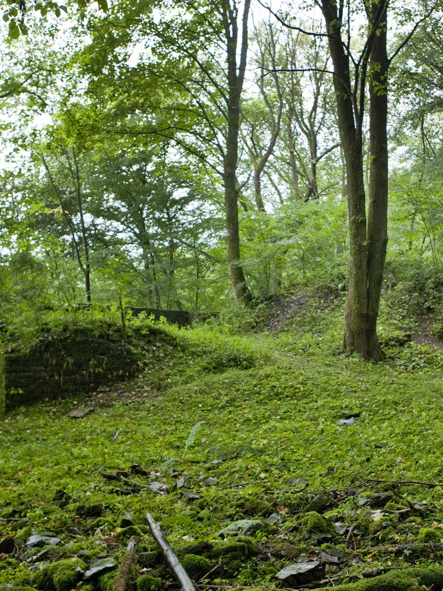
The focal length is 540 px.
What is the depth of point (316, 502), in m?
4.305
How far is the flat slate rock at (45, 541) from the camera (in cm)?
385.0
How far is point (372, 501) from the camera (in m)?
4.227
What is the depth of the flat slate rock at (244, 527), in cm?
387.7
